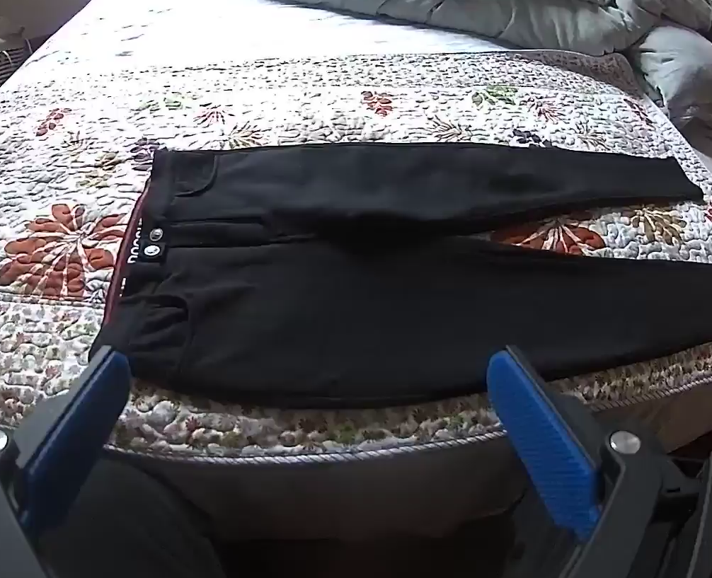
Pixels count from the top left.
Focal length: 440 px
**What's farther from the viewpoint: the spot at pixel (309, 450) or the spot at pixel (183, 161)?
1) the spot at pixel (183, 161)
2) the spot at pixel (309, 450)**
1

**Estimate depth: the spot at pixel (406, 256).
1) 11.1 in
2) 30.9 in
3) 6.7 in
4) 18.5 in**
4

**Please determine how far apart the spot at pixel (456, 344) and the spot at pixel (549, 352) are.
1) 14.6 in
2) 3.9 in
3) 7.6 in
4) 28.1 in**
2

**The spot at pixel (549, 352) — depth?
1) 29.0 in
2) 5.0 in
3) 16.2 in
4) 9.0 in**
3

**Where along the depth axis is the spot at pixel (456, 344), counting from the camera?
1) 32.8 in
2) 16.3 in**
2

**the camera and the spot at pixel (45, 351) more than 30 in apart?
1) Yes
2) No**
2

